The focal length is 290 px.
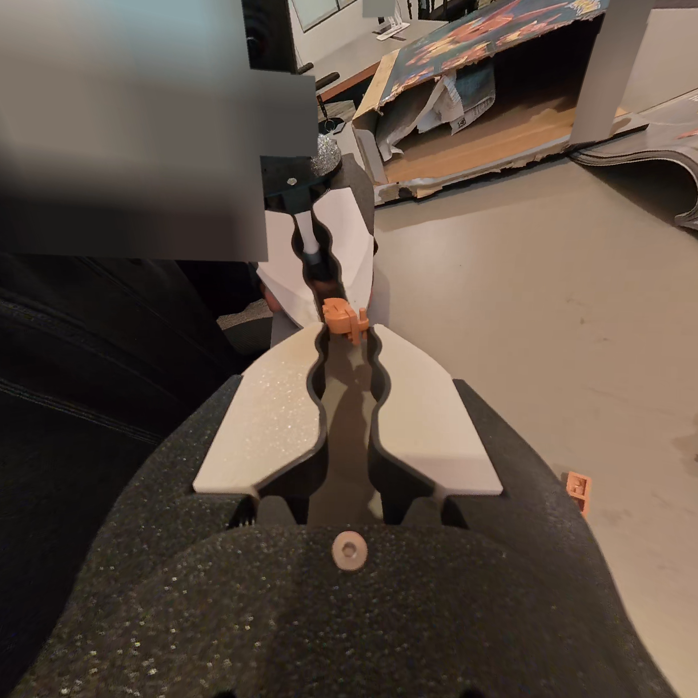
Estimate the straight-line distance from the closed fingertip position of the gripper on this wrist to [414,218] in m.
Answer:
0.22

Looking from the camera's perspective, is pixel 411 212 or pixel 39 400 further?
pixel 411 212

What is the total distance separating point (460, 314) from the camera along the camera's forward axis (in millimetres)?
215

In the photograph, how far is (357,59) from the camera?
159.2cm

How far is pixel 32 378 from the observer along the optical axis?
0.13m

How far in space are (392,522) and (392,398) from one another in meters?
0.10

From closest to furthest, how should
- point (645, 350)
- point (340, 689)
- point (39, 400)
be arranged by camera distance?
point (340, 689) → point (39, 400) → point (645, 350)

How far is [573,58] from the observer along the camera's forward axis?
37.0cm

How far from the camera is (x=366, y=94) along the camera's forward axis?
1.281 ft

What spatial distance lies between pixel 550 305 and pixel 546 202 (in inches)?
4.68

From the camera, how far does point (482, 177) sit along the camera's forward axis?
0.31 meters

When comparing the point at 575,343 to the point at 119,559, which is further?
the point at 575,343

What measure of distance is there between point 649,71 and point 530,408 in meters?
0.42

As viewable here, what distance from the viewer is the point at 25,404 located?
0.404ft

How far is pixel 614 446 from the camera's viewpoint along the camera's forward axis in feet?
0.45

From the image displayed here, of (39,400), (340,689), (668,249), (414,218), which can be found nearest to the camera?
(340,689)

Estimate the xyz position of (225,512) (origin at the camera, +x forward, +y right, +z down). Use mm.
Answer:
(58, -25, 32)

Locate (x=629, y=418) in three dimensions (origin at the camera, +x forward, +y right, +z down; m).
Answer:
(0.141, 0.135, 0.033)

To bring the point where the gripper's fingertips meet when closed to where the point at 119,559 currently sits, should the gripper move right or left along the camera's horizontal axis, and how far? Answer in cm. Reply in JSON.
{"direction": "left", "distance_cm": 4.0}

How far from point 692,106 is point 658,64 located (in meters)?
0.13

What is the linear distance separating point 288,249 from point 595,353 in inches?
7.15

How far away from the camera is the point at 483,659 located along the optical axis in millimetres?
39

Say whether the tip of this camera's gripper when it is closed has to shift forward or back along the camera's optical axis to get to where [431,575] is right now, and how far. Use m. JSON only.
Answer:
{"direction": "back", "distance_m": 0.097}

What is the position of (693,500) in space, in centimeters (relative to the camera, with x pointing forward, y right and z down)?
(11.7, 13.8, 6.1)

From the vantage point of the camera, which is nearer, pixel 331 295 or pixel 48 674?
pixel 48 674

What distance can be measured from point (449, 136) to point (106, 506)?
504 mm

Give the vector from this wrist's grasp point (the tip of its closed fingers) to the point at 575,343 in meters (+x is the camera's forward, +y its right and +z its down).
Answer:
(0.028, 0.133, 0.006)
